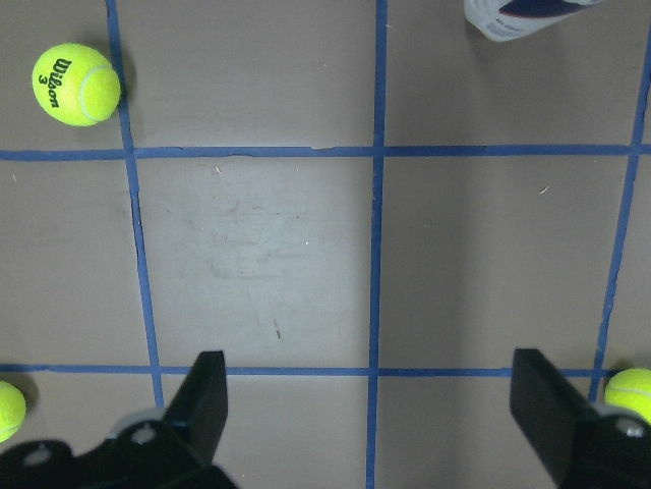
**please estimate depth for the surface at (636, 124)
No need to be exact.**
Roughly 17 inches from the viewpoint.

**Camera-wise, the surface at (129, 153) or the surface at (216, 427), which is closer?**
I'd say the surface at (216, 427).

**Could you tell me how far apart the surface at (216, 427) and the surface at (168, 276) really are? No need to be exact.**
It comes to 15 inches.

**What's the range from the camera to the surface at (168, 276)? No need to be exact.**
Close to 19 inches.

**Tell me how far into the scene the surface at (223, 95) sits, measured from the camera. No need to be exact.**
That's 17 inches.

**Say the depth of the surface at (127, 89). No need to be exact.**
Roughly 17 inches.

